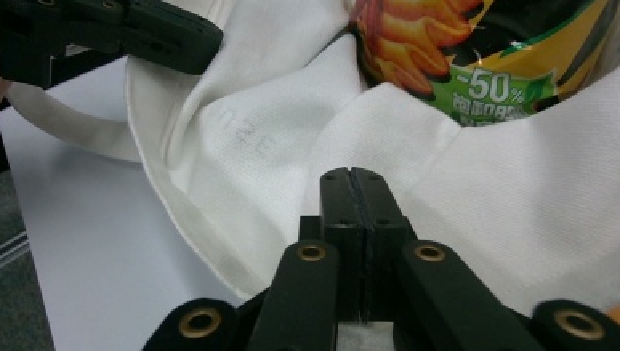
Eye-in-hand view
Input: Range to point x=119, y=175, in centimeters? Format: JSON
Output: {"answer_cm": 21.4}
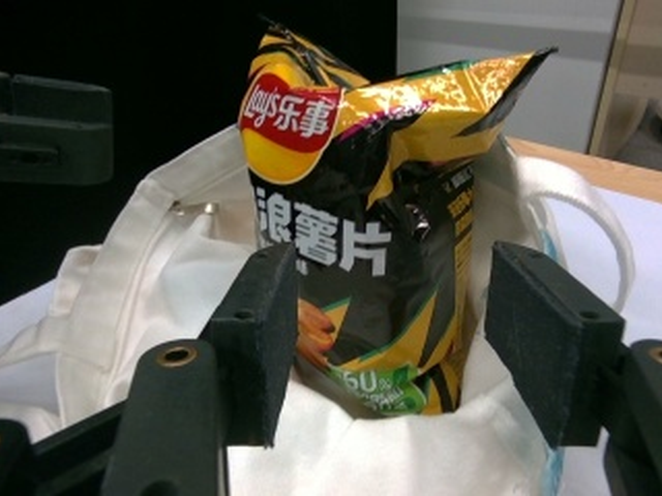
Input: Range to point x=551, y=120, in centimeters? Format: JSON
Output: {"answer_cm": 136.7}
